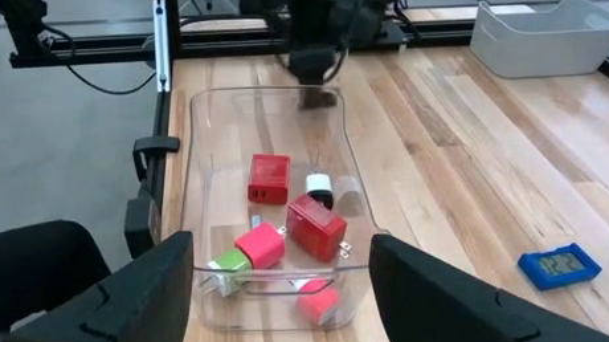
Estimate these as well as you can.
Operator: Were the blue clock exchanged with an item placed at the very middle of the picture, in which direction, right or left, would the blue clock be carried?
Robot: left
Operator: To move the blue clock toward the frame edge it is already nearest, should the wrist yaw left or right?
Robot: left
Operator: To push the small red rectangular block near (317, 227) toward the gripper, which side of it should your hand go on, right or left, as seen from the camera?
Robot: right
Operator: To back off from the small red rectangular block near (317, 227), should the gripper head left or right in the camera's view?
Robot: left
